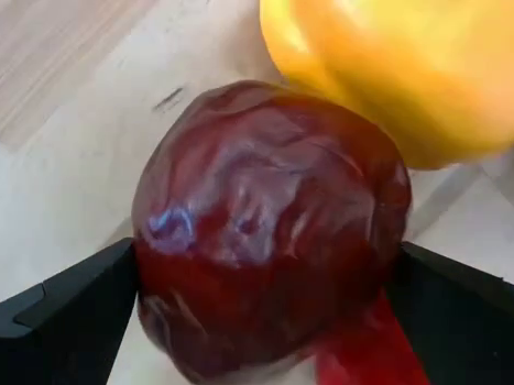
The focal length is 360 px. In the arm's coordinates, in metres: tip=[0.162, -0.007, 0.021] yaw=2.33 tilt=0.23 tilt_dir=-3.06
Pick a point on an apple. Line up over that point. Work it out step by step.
Apple: at (269, 224)
Going straight down, the gripper lands at: (268, 258)
Gap right in the image ≈ -0.007 m
Gap up in the image ≈ 0.018 m
Image right, in the arm's axes = (cos(yaw), sin(yaw)) = (cos(2.33), sin(2.33)) = (-0.688, 0.725)
Image up, in the arm's axes = (-sin(yaw), cos(yaw)) = (-0.725, -0.688)
Move = gap right * image right + gap up * image up = -0.007 * (-0.688, 0.725) + 0.018 * (-0.725, -0.688) = (-0.008, -0.017) m
Target = tip + move = (0.162, -0.007) + (-0.008, -0.017) = (0.154, -0.024) m
Distance to move = sqrt((-0.008)^2 + (-0.017)^2) = 0.019 m
Lined up already (within 0.02 m)? 0.019 < 0.02, so yes
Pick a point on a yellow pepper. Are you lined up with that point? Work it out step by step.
Yellow pepper: at (425, 66)
Going straight down, the gripper lands at: (268, 258)
Gap right in the image ≈ 0.033 m
Gap up in the image ≈ 0.053 m
Image right, in the arm's axes = (cos(yaw), sin(yaw)) = (cos(2.33), sin(2.33)) = (-0.688, 0.725)
Image up, in the arm's axes = (-sin(yaw), cos(yaw)) = (-0.725, -0.688)
Move = gap right * image right + gap up * image up = 0.033 * (-0.688, 0.725) + 0.053 * (-0.725, -0.688) = (-0.061, -0.013) m
Target = tip + move = (0.162, -0.007) + (-0.061, -0.013) = (0.101, -0.020) m
Distance to move = sqrt((-0.061)^2 + (-0.013)^2) = 0.062 m
Lined up (within 0.02 m)? 0.062 >= 0.02, so no
